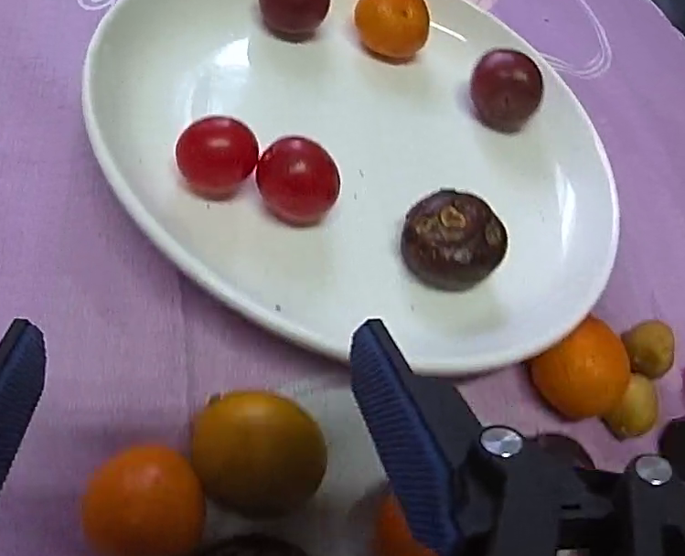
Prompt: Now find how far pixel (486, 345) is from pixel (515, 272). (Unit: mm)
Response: Straight line: 58 mm.

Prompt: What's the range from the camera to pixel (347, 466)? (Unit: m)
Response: The depth is 0.19 m.

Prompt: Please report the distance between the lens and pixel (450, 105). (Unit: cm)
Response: That's 29 cm.

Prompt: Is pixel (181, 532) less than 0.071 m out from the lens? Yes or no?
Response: No

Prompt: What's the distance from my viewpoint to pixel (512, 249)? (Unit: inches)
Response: Approximately 10 in.

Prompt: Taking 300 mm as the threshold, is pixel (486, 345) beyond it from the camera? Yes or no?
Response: No

